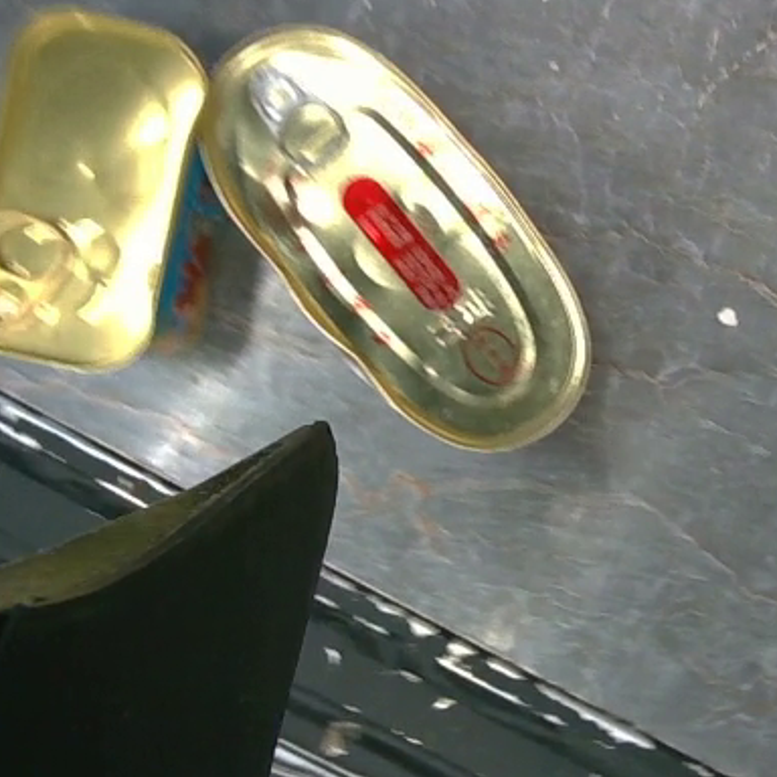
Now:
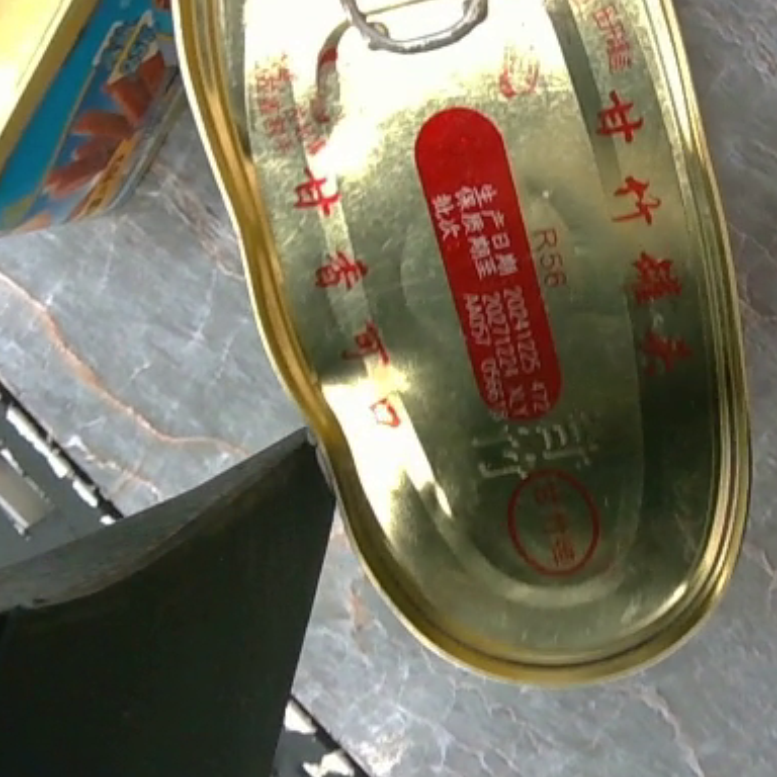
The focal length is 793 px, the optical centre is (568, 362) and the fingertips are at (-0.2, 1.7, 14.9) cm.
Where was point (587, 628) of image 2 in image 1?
[536, 403]
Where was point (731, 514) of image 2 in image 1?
[573, 306]
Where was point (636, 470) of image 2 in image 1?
[516, 307]
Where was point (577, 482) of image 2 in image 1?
[493, 328]
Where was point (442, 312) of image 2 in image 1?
[387, 274]
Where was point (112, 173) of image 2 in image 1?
[197, 307]
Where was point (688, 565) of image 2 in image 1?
[569, 345]
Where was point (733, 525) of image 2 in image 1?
[580, 310]
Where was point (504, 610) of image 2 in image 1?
[488, 414]
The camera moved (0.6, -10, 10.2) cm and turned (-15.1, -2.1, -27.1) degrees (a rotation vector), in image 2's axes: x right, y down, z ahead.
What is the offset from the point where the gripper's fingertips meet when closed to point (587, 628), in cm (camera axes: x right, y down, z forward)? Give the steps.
In image 1: (536, 403)
Lens distortion: small
With the camera's turn undone = (536, 403) rotated by (15.1, 2.1, 27.1) degrees = (598, 187)
Parallax in y = 187 - 628 = -441 px
Pixels from centre = 187 - 362 = -175 px
Depth = (focal length × move down - pixels from centre × move ahead) / parallax = (793 × (-10) - (-175) × 10.2) / (-441) = (-7930 - (-1785)) / (-441) = -6145 / (-441) = 13.9 cm
Right of the camera = (x - centre x) × depth / focal length = (587 - 568) × 13.9 / 793 = 0.3 cm
Down from the camera = (y - centre y) × depth / focal length = (628 - 362) × 13.9 / 793 = 4.7 cm
From the fingertips = (right, down, depth) - fingertips = (0.3, 4.7, 13.9) - (-0.2, 1.7, 14.9) = (0.5, 3.0, -1.0) cm
Between the fingers? maybe
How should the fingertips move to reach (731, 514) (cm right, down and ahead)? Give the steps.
In image 1: (573, 306)
Lens distortion: small
With the camera's turn undone = (573, 306) rotated by (15.1, 2.1, 27.1) degrees = (679, 111)
Parallax in y = 111 - 514 = -403 px
Pixels from centre = 111 - 362 = -251 px
Depth = (focal length × move down - pixels from centre × move ahead) / parallax = (793 × (-10) - (-251) × 10.2) / (-403) = (-7930 - (-2560.2)) / (-403) = -5369.8 / (-403) = 13.3 cm
Right of the camera = (x - centre x) × depth / focal length = (731 - 568) × 13.3 / 793 = 2.7 cm
Down from the camera = (y - centre y) × depth / focal length = (514 - 362) × 13.3 / 793 = 2.5 cm
From the fingertips = (right, down, depth) - fingertips = (2.7, 2.5, 13.3) - (-0.2, 1.7, 14.9) = (2.9, 0.8, -1.6) cm
Between the fingers? maybe
